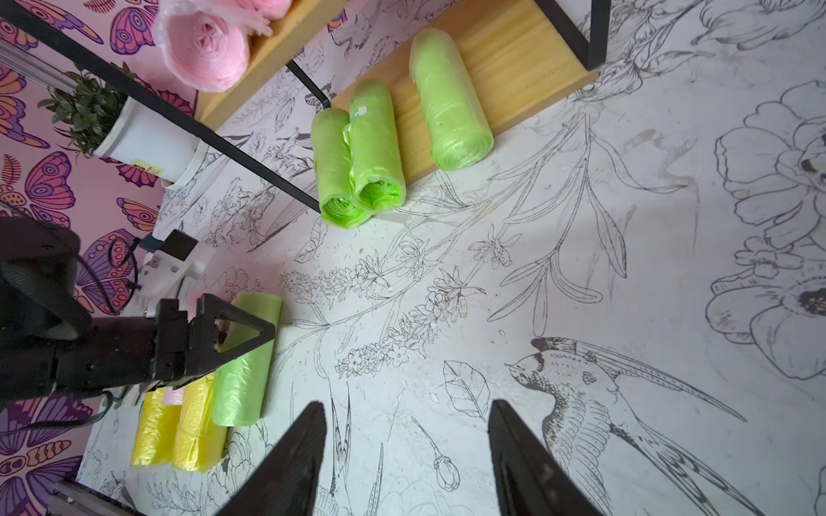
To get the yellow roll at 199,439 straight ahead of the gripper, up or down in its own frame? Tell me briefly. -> Move down.
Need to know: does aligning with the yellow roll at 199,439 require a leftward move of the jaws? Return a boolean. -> True
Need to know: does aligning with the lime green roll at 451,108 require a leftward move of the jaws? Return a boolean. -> False
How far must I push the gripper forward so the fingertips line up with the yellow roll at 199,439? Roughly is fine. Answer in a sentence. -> The fingertips would draw level with the yellow roll at 199,439 after a forward move of 14 centimeters.
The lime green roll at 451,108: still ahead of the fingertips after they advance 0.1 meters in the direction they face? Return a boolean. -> True
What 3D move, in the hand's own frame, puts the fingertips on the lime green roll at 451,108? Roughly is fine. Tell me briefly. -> You'd move 4 centimeters right, 8 centimeters up and 22 centimeters forward.
